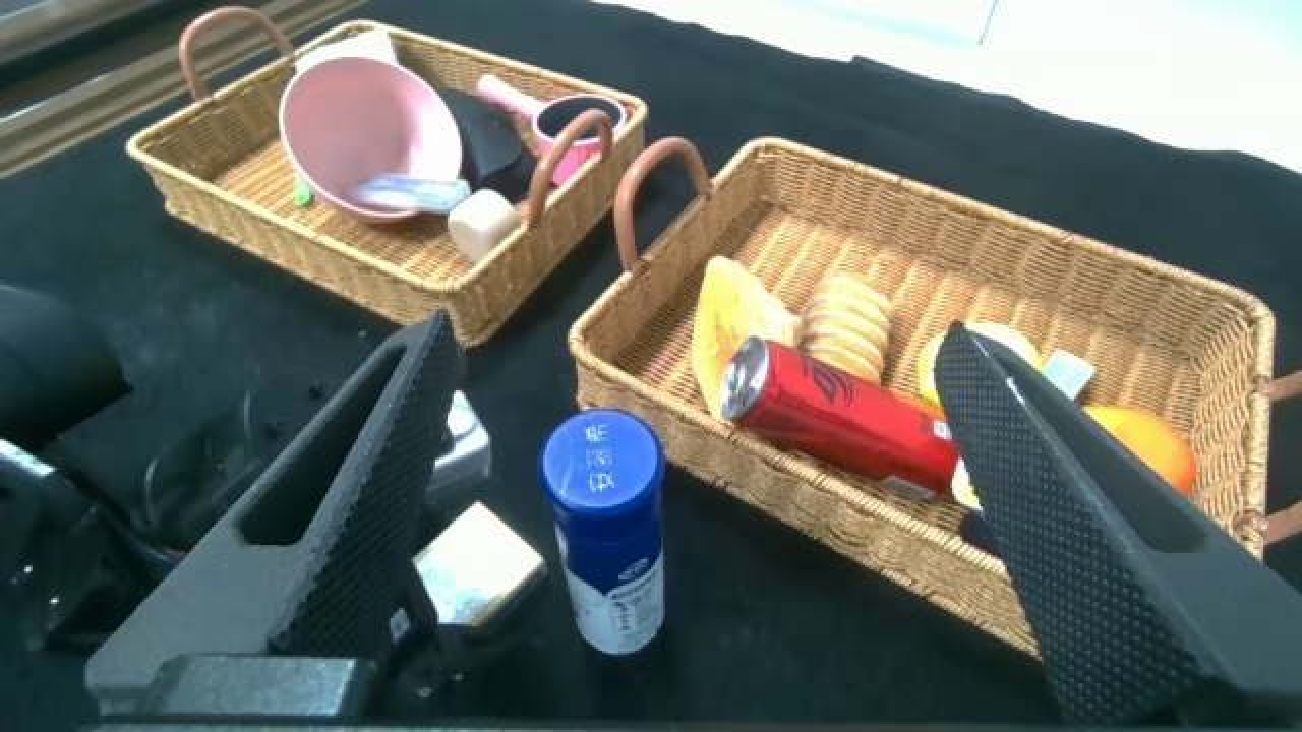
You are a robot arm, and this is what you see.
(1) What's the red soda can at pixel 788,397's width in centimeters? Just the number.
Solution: 5.1
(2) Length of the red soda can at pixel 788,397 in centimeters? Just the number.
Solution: 14.9
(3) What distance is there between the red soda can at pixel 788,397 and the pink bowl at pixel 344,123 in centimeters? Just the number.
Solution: 49.6
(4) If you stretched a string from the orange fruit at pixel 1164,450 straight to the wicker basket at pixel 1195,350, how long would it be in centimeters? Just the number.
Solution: 17.3
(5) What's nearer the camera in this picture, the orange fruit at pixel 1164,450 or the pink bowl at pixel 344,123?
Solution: orange fruit
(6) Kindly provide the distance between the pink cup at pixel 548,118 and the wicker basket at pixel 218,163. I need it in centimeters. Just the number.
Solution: 34.5
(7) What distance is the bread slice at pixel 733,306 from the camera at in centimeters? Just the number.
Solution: 46.3
